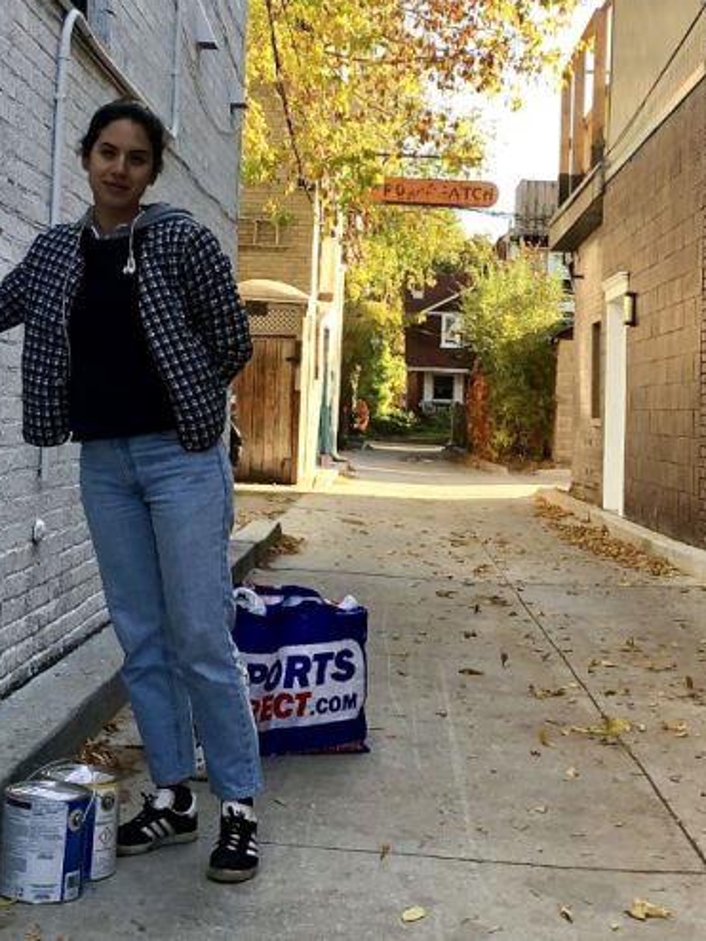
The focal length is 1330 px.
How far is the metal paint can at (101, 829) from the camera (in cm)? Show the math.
Opposite edges: (54, 762), (111, 875)
True size ≈ 31.6 cm
Size in pixels = √((111 − 54)² + (875 − 762)²) = 127 px
Depth = focal length × true size / size in pixels = 1330 × 31.6 / 127 = 330.9 cm
